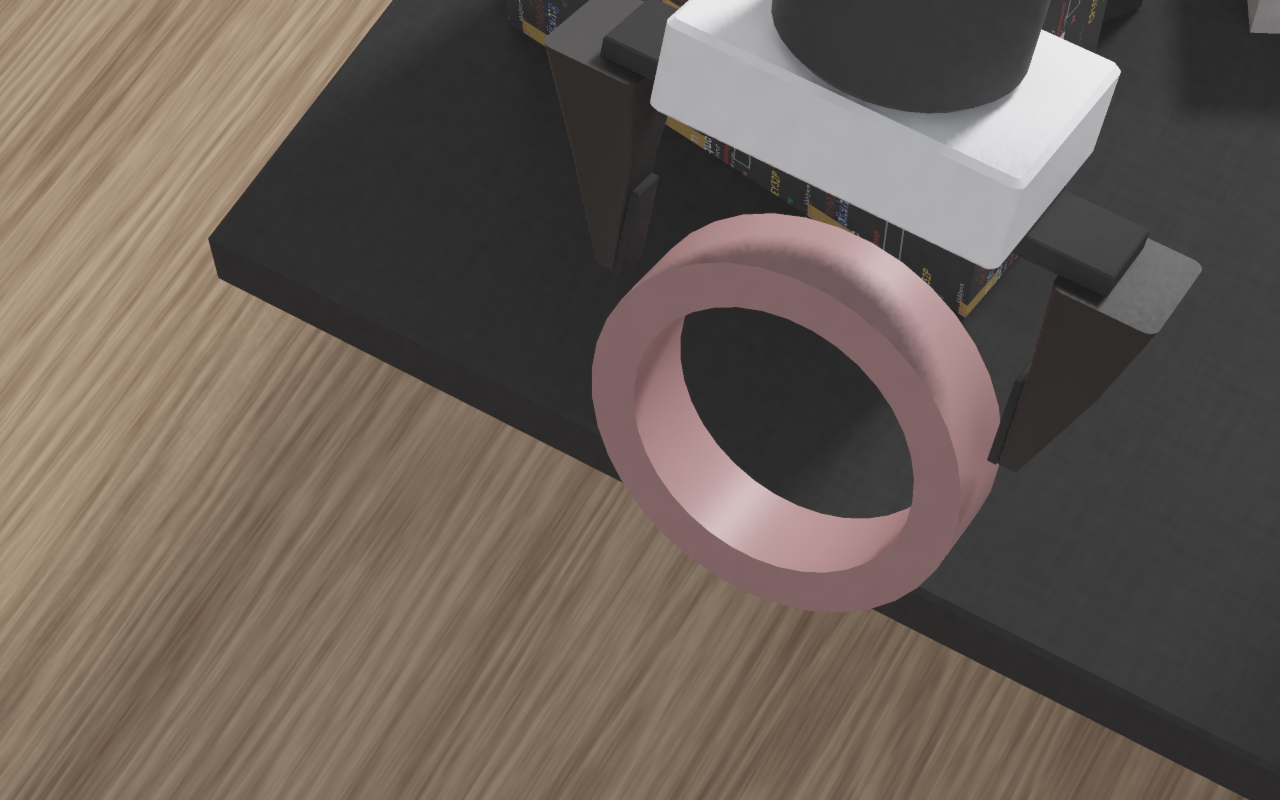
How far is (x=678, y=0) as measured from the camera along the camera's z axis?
2.999ft

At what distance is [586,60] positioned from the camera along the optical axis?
24.68 inches

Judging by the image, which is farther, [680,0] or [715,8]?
[680,0]

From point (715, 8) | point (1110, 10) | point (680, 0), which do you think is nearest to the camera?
point (715, 8)

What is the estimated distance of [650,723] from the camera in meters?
1.64

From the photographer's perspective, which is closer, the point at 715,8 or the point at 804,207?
the point at 715,8

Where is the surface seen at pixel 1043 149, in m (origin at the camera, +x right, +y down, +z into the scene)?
(0.085, -0.053, 0.578)

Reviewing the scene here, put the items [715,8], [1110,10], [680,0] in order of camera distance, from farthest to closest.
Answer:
[1110,10] → [680,0] → [715,8]

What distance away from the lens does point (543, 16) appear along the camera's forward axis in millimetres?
983

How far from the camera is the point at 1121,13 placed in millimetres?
1002

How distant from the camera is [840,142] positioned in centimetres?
58.4

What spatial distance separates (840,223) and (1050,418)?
332 millimetres

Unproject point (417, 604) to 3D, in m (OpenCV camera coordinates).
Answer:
(-0.136, 0.125, 1.681)

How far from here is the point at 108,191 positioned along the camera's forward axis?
1.83 m

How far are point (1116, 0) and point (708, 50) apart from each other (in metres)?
0.44

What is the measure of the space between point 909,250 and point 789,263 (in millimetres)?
300

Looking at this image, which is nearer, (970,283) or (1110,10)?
(970,283)

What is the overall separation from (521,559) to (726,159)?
0.76 metres

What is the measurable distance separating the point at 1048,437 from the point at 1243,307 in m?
0.34

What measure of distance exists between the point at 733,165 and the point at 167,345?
872mm

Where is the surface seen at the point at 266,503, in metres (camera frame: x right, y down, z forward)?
(-0.233, 0.065, 1.716)

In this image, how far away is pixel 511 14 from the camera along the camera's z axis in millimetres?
998

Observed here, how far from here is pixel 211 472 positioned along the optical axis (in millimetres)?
1727
